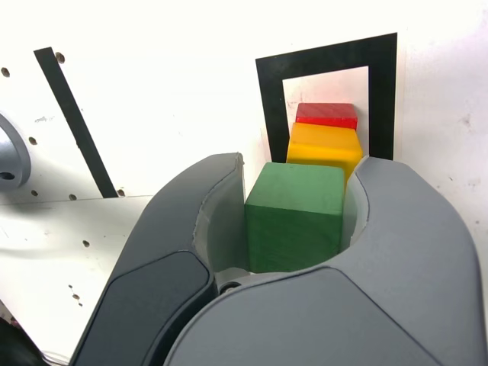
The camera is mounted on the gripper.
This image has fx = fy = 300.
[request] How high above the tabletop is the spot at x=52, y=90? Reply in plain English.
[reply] Its height is 0.0 centimetres.
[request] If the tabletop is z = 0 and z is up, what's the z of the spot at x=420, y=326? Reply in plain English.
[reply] Its height is 19.9 centimetres.
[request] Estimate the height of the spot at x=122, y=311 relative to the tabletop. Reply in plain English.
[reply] It's 20.1 centimetres up.
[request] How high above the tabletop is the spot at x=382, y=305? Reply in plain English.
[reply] It's 19.6 centimetres up.
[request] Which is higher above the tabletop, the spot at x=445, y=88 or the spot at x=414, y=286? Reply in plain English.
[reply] The spot at x=414, y=286 is higher.
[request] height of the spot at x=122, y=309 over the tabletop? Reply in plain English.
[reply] Its height is 20.1 centimetres.
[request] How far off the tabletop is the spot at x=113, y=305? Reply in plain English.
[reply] Its height is 20.0 centimetres.
